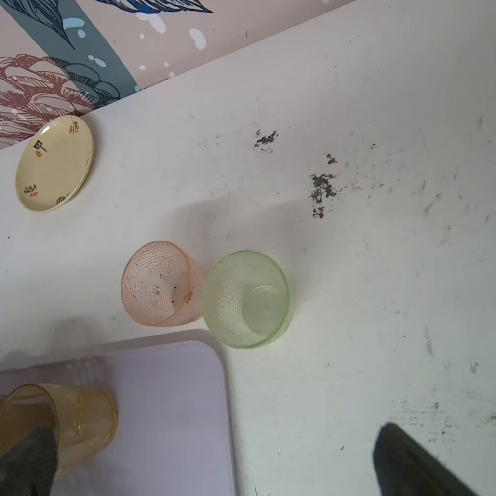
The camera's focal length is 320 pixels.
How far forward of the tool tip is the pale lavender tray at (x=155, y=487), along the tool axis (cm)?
approx. 13.0 cm
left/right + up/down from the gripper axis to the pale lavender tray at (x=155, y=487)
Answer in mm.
left: 61 mm and down: 248 mm
